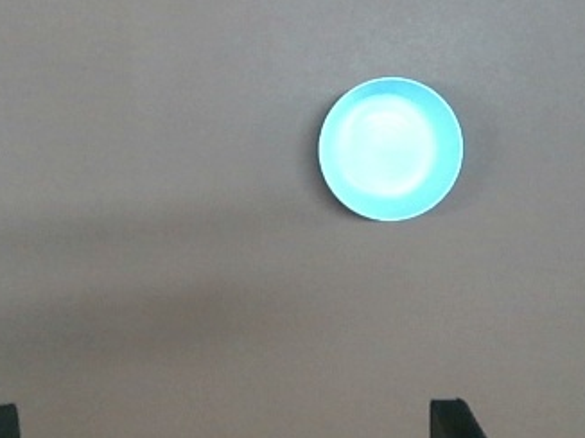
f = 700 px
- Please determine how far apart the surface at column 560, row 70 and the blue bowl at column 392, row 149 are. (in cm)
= 16.5
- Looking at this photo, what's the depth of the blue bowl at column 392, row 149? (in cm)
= 61.9
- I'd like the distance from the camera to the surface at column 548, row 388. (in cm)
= 65.8
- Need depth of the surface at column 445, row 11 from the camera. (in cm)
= 60.5
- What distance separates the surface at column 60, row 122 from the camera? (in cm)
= 62.4
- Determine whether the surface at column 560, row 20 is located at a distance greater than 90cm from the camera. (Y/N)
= N
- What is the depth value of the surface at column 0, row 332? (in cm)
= 65.6
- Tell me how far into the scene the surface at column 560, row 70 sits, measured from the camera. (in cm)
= 61.2
